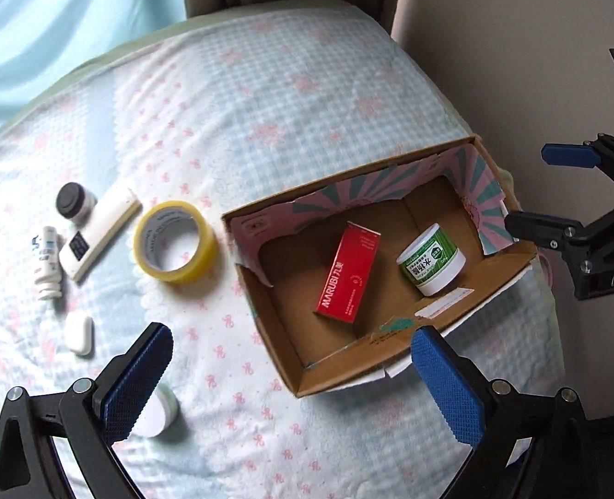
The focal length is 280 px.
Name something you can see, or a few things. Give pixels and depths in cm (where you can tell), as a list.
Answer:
- white tub (164, 411): 24.9 cm
- dark-lidded small jar (74, 201): 28.9 cm
- cardboard box (282, 349)
- small white bottle (48, 263)
- red carton (348, 272): 29.8 cm
- yellow tape roll (176, 243): 33.6 cm

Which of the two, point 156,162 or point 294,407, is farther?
point 156,162

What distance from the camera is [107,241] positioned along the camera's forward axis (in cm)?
32.0

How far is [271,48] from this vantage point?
432 mm

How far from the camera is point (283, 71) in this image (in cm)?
41.4

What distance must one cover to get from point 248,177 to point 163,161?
0.133 metres

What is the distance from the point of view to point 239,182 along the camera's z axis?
358 millimetres

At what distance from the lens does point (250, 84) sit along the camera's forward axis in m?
0.403

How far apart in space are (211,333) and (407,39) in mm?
877

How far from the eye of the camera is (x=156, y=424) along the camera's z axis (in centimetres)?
24.2

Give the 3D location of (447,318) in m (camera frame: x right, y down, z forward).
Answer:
(0.134, 0.065, 0.241)

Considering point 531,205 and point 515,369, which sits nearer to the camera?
point 515,369

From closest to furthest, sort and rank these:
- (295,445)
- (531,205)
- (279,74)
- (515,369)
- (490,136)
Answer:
1. (295,445)
2. (515,369)
3. (279,74)
4. (531,205)
5. (490,136)

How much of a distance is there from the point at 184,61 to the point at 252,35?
14.6 cm

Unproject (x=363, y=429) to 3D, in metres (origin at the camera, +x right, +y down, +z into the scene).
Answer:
(0.071, 0.216, 0.288)

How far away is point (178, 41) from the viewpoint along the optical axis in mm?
410

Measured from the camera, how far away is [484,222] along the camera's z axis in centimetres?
33.0

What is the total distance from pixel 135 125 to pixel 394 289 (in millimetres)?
462
